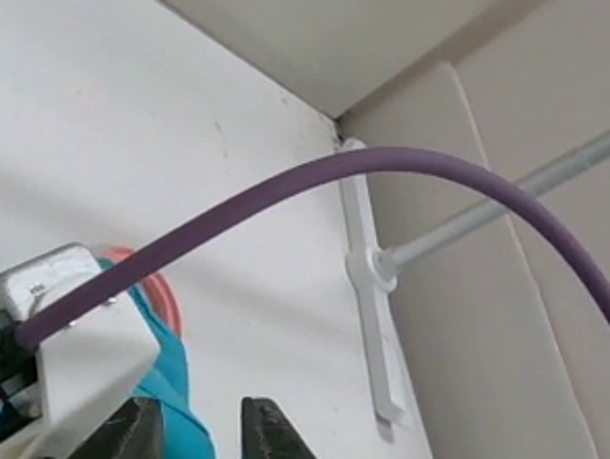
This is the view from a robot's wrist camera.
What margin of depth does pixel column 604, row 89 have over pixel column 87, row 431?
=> ~69.7 cm
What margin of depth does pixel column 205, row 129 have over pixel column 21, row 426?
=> ~52.3 cm
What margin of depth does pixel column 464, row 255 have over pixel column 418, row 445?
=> ~12.8 cm
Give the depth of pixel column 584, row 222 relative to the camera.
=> ~88.9 cm
